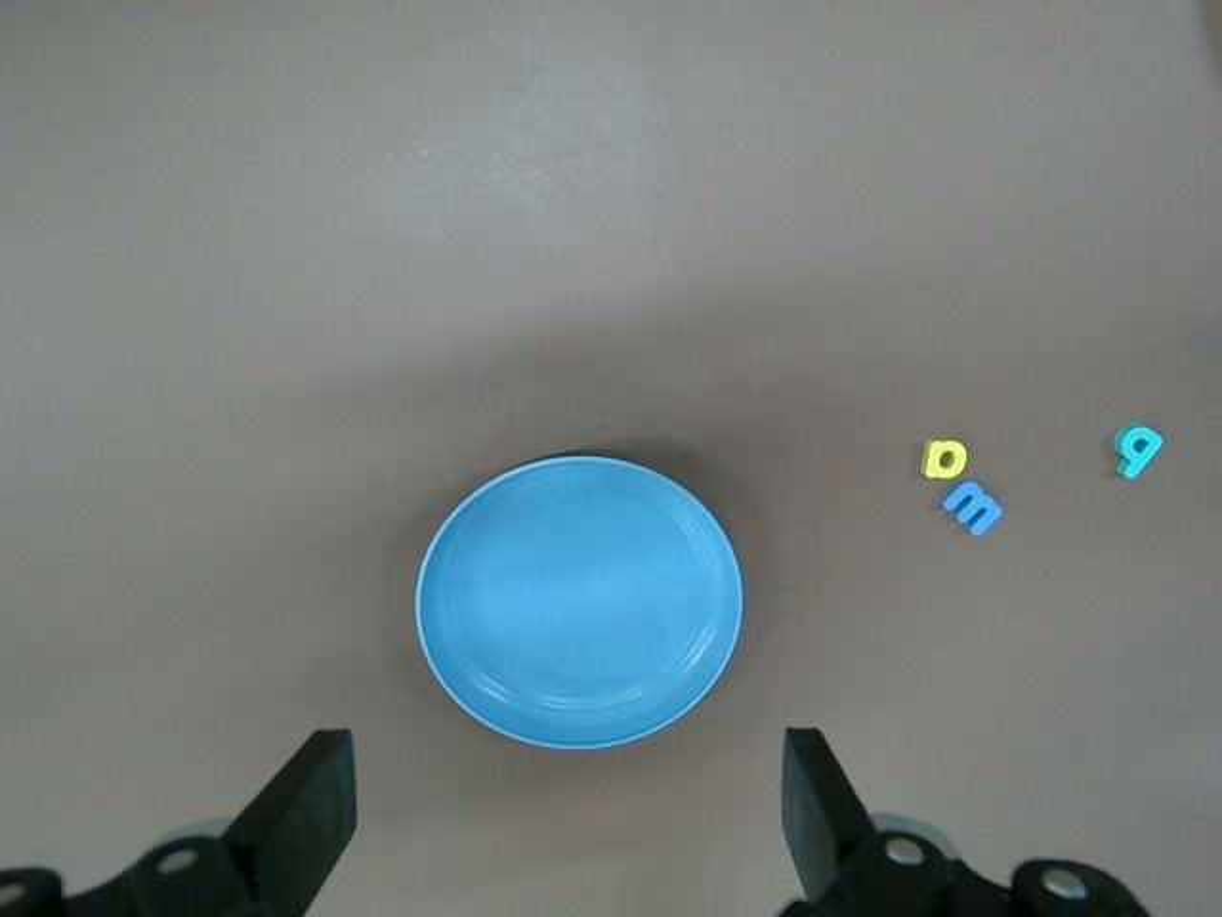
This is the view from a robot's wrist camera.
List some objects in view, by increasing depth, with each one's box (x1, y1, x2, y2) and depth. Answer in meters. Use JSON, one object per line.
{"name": "yellow letter", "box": [922, 439, 968, 480], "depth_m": 0.463}
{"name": "teal letter", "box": [1113, 424, 1165, 480], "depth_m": 0.468}
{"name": "blue plate", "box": [416, 457, 743, 749], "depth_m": 0.469}
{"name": "blue letter m", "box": [941, 481, 1004, 537], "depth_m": 0.469}

